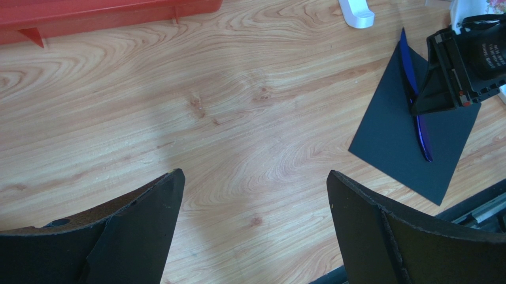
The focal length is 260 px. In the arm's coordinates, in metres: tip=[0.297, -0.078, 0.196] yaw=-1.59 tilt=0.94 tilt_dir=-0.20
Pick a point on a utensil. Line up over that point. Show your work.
Utensil: pixel (423, 138)
Going straight down, the gripper lands at: (221, 164)
Error right in the picture ≈ 0.324 m
Error up in the picture ≈ 0.042 m
Picture right, in the arm's axes = (cos(yaw), sin(yaw)) = (cos(-1.59), sin(-1.59)) = (-0.019, -1.000)
Picture up, in the arm's axes = (-sin(yaw), cos(yaw)) = (1.000, -0.019)
Move = error right × picture right + error up × picture up = 0.324 × (-0.019, -1.000) + 0.042 × (1.000, -0.019) = (0.036, -0.325) m
Target = tip + move = (0.297, -0.078) + (0.036, -0.325) = (0.333, -0.403) m
Distance to move = √(0.036² + (-0.325)²) = 0.327 m
Lined up before moving (within 0.02 m)? 0.327 ≥ 0.02, so no
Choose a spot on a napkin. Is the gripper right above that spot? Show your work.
Napkin: pixel (392, 136)
Going straight down, the gripper lands at: (221, 164)
Error right in the picture ≈ 0.265 m
Error up in the picture ≈ 0.044 m
Picture right, in the arm's axes = (cos(yaw), sin(yaw)) = (cos(-1.59), sin(-1.59)) = (-0.019, -1.000)
Picture up, in the arm's axes = (-sin(yaw), cos(yaw)) = (1.000, -0.019)
Move = error right × picture right + error up × picture up = 0.265 × (-0.019, -1.000) + 0.044 × (1.000, -0.019) = (0.039, -0.266) m
Target = tip + move = (0.297, -0.078) + (0.039, -0.266) = (0.336, -0.344) m
Distance to move = √(0.039² + (-0.266)²) = 0.269 m
Lined up (within 0.02 m)? 0.269 ≥ 0.02, so no
